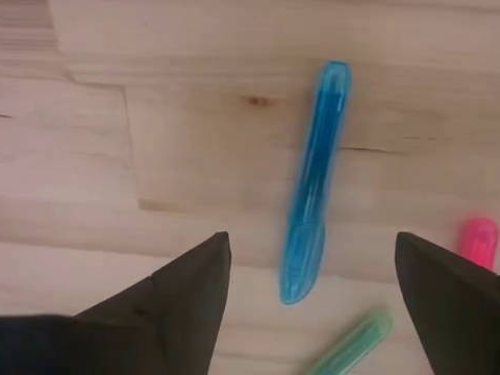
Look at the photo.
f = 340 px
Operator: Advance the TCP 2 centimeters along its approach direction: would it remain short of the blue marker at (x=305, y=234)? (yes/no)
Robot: No
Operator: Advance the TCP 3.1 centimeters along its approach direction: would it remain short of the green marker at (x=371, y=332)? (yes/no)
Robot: No
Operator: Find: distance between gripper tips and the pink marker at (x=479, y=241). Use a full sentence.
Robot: The separation between the fingertips and the pink marker at (x=479, y=241) measures 0.059 meters.
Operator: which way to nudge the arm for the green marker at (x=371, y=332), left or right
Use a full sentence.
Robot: To grasp the green marker at (x=371, y=332), the jaws have to slide right.
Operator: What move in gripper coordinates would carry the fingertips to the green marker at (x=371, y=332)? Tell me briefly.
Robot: Move 0.027 meters right, 0.050 meters down and 0.015 meters forward.
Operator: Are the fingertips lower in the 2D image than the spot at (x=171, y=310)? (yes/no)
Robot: No.
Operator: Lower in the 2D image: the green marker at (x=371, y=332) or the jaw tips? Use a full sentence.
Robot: In the 2D image, the green marker at (x=371, y=332) appears lower than the jaw tips.
